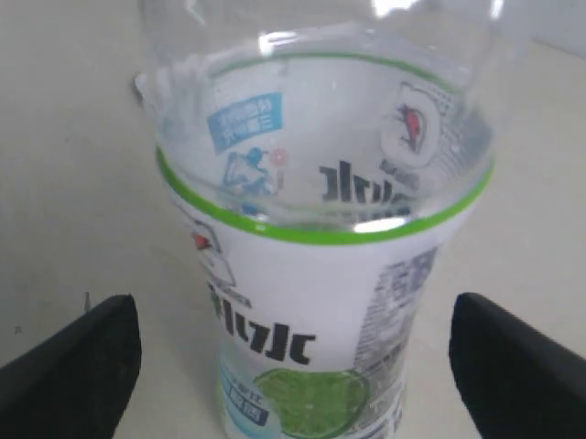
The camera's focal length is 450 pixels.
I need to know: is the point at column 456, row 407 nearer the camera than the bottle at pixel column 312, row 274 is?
No
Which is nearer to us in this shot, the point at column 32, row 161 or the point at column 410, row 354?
The point at column 410, row 354
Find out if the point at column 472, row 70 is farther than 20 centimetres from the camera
Yes
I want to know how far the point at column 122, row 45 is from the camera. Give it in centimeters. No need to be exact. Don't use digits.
Forty-eight centimetres
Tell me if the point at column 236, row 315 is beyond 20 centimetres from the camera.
No
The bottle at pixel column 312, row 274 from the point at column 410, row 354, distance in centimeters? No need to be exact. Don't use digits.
Fifteen centimetres
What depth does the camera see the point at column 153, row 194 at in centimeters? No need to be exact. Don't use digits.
Thirty centimetres
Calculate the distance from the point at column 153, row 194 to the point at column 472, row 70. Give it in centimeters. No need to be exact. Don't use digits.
Thirty centimetres
